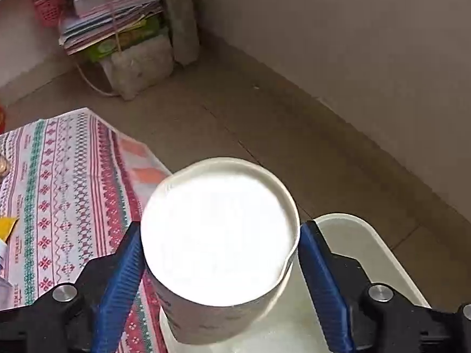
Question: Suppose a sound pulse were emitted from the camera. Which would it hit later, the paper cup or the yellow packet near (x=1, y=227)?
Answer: The yellow packet.

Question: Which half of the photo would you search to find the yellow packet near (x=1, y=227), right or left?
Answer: Left.

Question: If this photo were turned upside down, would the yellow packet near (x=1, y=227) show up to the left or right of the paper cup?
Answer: Right.

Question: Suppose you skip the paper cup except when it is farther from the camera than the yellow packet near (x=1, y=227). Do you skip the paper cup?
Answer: Yes.

